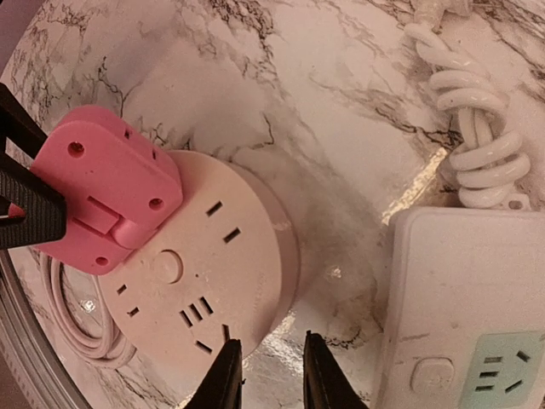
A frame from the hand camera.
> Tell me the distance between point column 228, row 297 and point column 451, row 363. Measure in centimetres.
around 8.8 centimetres
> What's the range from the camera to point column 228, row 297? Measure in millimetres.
around 108 millimetres
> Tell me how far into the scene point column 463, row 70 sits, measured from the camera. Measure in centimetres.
around 8.5 centimetres
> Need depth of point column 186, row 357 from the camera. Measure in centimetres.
around 11.3 centimetres
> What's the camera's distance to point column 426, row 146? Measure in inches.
around 4.5 inches
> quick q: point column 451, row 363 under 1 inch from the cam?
no
